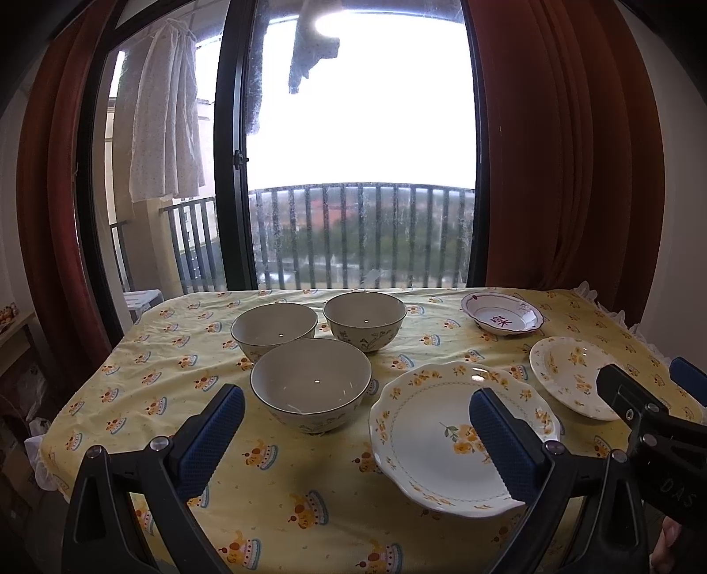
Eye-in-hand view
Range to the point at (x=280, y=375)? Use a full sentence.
Measured from the camera, the point at (x=280, y=375) is 28.7 centimetres away.

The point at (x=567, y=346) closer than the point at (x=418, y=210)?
Yes.

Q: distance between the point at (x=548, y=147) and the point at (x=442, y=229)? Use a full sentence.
The distance separating the point at (x=548, y=147) and the point at (x=442, y=229) is roughly 40.0 centimetres.

